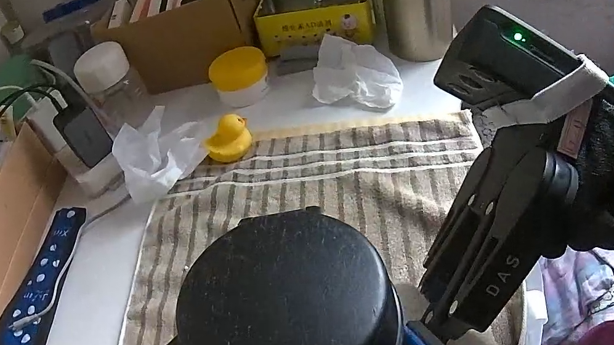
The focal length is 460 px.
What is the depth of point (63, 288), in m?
0.420
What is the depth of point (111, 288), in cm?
40.7
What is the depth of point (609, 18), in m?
0.550
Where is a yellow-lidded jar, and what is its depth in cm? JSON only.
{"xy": [238, 75], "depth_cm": 50.1}
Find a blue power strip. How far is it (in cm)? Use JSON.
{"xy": [41, 280], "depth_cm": 41.8}
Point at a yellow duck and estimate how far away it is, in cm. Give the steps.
Pixel: (228, 136)
Edges: (215, 162), (244, 120)
Span in the image = √((244 − 215)² + (162 − 120)²) = 51 px
True span ≈ 5.2 cm
Distance from the camera = focal length × true span ÷ span in the image = 460 × 5.2 ÷ 51 = 46.9 cm
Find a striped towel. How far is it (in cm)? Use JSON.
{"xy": [370, 181], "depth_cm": 40.5}
